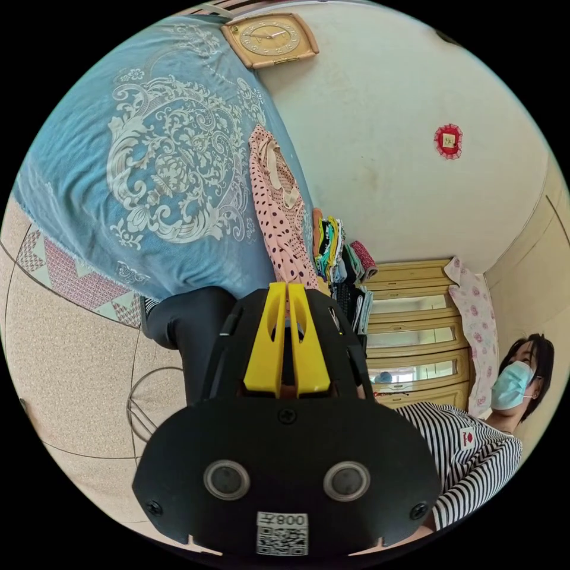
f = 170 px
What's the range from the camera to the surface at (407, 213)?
1426 mm
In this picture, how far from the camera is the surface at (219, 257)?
345 mm
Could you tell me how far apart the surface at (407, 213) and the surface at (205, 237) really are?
1976 mm
